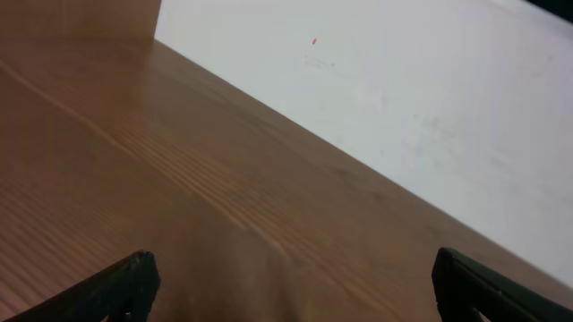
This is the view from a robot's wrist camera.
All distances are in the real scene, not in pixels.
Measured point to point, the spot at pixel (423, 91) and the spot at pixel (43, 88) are 60.5 cm apart.
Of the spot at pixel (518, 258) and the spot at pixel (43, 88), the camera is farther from the spot at pixel (518, 258).
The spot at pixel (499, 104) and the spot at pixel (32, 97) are 71.1 cm apart.
